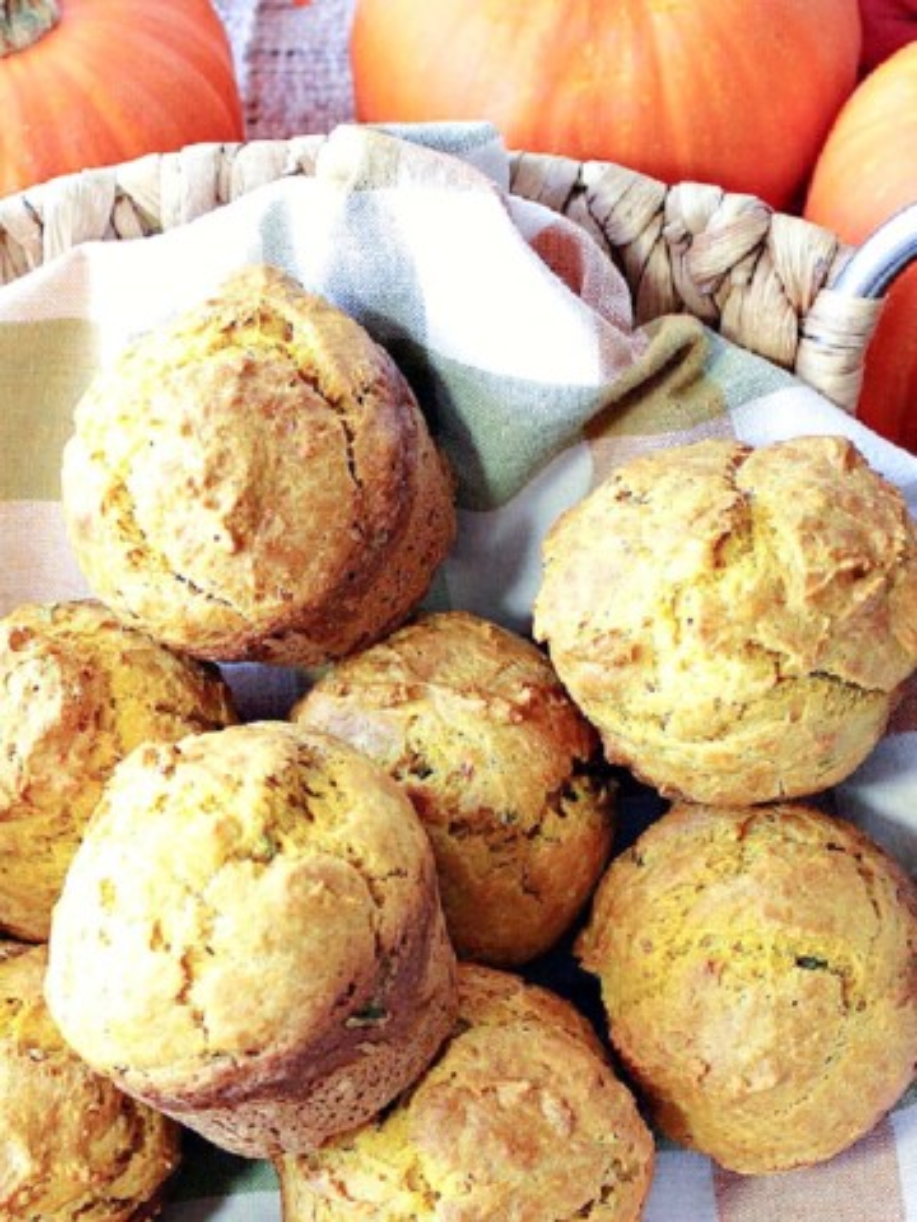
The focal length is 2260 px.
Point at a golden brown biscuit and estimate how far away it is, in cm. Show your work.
Location: (253, 938)
Edge pixels: (197, 739), (309, 1146)
Span in the image = √((309 - 197)² + (1146 - 739)²) = 422 px
True span ≈ 7.2 cm
Distance = focal length × true span / span in the image = 2260 × 7.2 / 422 = 38.6 cm
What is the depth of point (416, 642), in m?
0.46
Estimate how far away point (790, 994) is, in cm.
42.4
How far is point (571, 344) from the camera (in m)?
0.47
